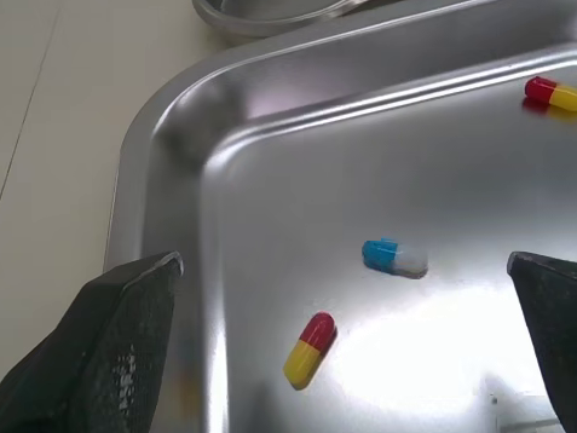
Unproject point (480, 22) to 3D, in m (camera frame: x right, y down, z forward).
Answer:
(0.070, -0.071, 0.170)

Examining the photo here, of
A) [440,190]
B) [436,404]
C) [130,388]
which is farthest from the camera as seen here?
[440,190]

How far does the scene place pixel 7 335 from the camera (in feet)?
0.585

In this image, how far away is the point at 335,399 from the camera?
135 mm

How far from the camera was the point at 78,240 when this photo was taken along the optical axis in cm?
19.2

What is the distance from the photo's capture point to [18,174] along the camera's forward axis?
0.746 feet

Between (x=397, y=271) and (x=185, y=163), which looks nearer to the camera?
(x=397, y=271)

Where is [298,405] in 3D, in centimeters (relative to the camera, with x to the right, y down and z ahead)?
(0.3, 5.5, 13.7)

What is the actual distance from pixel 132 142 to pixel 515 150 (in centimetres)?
13.9

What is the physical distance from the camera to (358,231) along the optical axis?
0.537 ft

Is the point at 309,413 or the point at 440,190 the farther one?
the point at 440,190

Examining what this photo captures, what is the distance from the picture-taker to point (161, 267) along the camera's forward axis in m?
0.091

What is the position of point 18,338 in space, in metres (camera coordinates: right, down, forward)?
(-0.099, 0.045, 0.176)

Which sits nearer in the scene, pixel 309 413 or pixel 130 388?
pixel 130 388

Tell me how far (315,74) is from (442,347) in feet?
0.361

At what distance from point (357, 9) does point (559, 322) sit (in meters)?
0.153

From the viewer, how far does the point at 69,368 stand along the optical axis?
59 millimetres

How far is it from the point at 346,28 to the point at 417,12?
0.087ft

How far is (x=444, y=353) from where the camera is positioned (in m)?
0.133

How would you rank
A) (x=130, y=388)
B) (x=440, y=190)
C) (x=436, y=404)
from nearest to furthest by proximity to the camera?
(x=130, y=388), (x=436, y=404), (x=440, y=190)

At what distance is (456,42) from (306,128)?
0.065 m

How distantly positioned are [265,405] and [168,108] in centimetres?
11.4

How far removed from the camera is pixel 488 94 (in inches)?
7.02
